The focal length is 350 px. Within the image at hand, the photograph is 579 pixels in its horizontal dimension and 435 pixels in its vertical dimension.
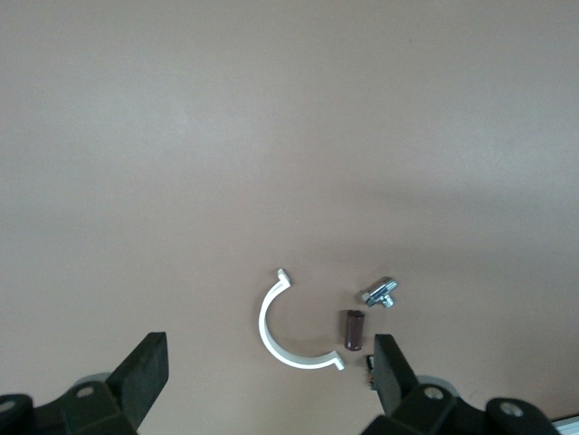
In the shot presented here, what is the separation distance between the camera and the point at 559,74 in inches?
20.59

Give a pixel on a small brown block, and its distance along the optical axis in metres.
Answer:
(352, 329), 0.576 metres

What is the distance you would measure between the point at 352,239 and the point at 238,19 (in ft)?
1.24

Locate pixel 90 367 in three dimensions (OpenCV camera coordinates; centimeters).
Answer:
(-36.3, 26.2, 62.3)

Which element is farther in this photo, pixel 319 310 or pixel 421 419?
pixel 319 310

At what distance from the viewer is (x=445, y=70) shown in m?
0.53

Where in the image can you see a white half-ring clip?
(277, 351)

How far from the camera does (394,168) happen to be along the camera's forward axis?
552mm

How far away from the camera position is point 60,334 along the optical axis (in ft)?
2.01

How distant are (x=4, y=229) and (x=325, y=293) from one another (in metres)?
0.55

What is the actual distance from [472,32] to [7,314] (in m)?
0.89

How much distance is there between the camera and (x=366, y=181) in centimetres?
55.6

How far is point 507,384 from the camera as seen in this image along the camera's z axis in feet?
2.02

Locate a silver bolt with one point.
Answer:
[380,292]

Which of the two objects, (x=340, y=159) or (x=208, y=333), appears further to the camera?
(x=208, y=333)

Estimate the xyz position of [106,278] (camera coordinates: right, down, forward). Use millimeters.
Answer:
(-316, 97, 592)

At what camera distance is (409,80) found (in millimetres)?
528

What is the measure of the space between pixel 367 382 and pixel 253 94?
524 mm

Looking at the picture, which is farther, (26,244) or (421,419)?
(26,244)

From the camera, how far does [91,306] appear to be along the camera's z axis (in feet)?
1.98
